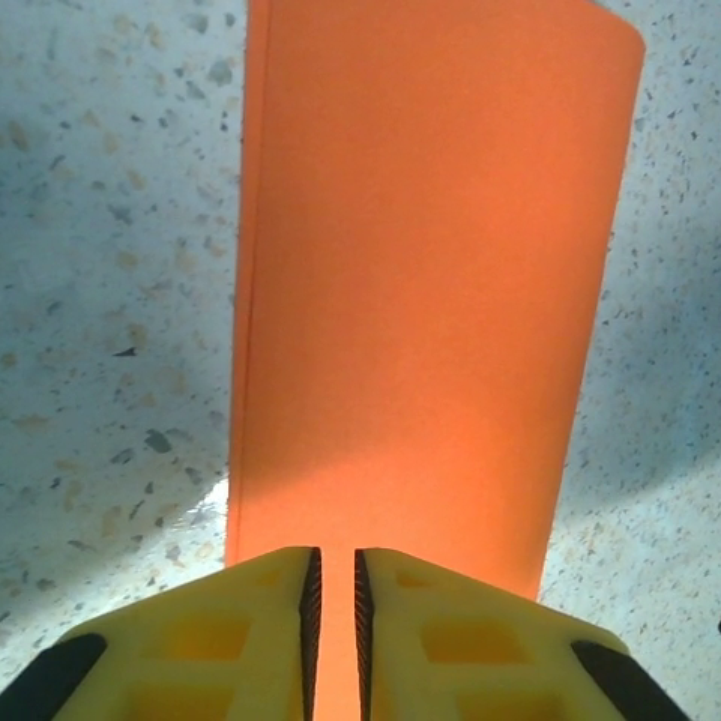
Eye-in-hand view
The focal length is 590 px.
**Check whether the orange paper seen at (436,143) lies right of the TCP. Answer yes or no.**
Yes.

**Say the depth of the orange paper. Round it. Answer in a sentence.**
The orange paper lies at roughly 11 cm from the camera.

**To have my jaws aim straight at the orange paper, which way in my camera view: up or down? Answer in a sentence.**
Pointing the TCP at the orange paper means moving it in the image up.

